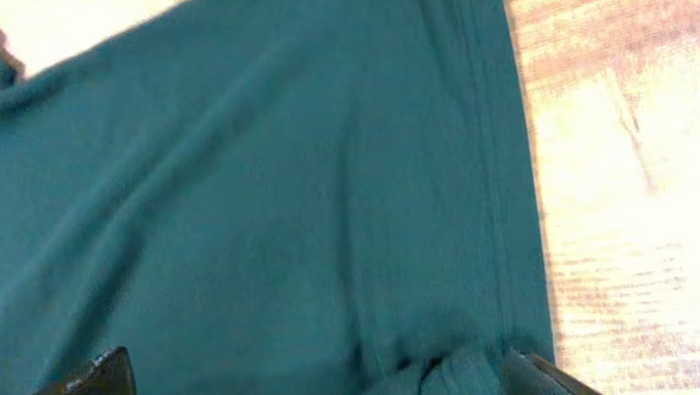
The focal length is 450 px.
[request] What's nearer the camera in this picture, the point at (335, 394) or the point at (184, 92)?
[reply] Closer: the point at (335, 394)
[request] What's nearer the camera in this picture, the point at (525, 388) or the point at (104, 295)?
[reply] Closer: the point at (525, 388)
[request] Checking: how far is the point at (499, 31) from the point at (536, 74) in cm?
[reply] Roughly 2.7 centimetres.
[request] The point at (499, 31) is how far from the camera in cm?
[reply] Around 21.1 centimetres.
[request] does the camera sit more than 40 centimetres from the point at (536, 74)
Write 1 for yes and 0 for no.
[reply] 0
[request] Estimate depth: the point at (510, 316). [cm]
[reply] The camera is 19.4 centimetres from the point at (510, 316).
